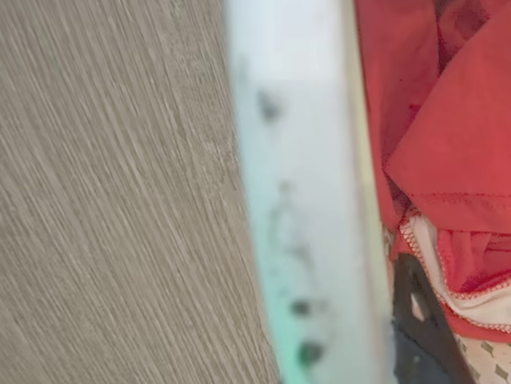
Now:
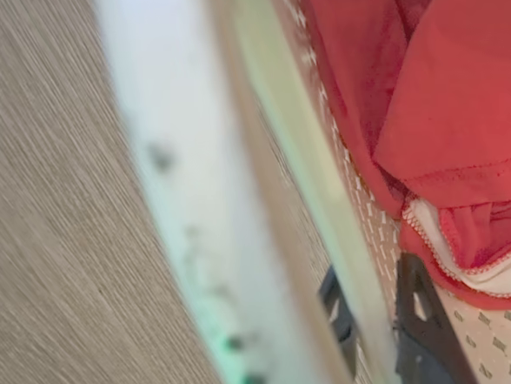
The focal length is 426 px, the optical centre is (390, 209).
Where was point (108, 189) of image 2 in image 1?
[40, 205]
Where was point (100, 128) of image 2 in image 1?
[40, 132]
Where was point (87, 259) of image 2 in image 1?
[3, 283]
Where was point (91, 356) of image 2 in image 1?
out of view
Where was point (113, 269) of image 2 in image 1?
[35, 298]
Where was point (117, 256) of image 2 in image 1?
[42, 283]
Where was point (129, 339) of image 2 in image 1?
[45, 377]
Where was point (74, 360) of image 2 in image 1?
out of view
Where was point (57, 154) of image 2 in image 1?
out of view
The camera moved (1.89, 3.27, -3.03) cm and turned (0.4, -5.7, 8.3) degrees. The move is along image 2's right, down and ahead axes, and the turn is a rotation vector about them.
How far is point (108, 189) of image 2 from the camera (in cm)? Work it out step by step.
Match in image 1: (40, 205)
Lens distortion: too large to triangulate
Estimated depth ≈ 23.4 cm
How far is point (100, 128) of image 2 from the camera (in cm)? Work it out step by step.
Match in image 1: (40, 132)
Lens distortion: too large to triangulate
Estimated depth ≈ 22.5 cm
